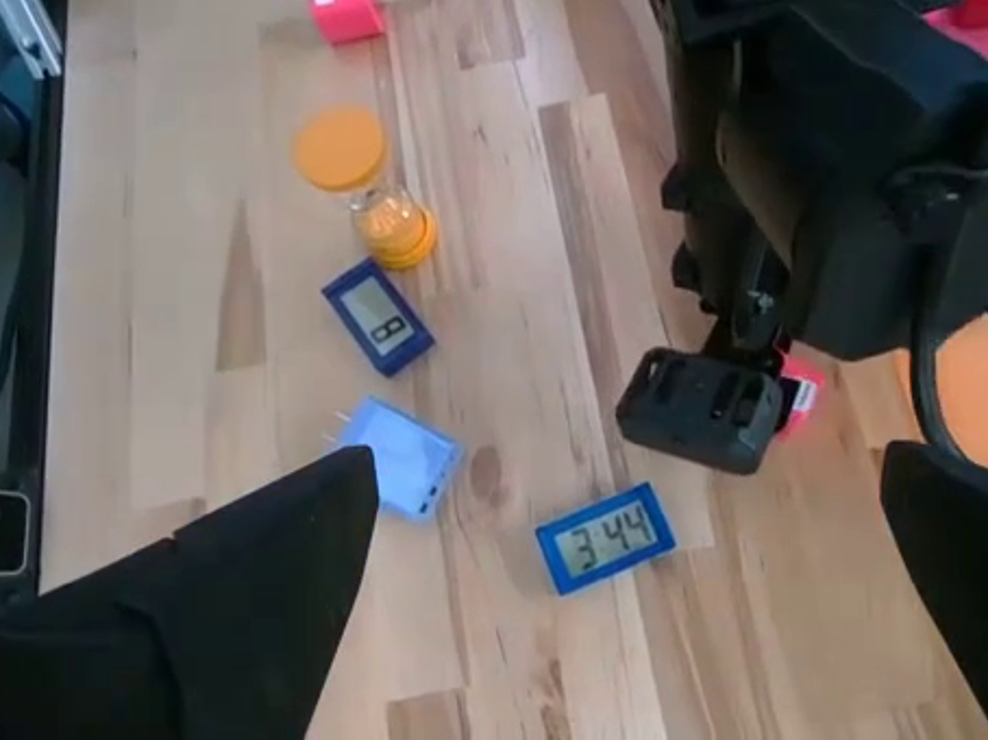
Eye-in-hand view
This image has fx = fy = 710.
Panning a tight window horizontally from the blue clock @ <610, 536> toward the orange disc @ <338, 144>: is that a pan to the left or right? Left.
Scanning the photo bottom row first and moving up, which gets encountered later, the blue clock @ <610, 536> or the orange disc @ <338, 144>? The orange disc.
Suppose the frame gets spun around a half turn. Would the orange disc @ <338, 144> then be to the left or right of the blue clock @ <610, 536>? Right.
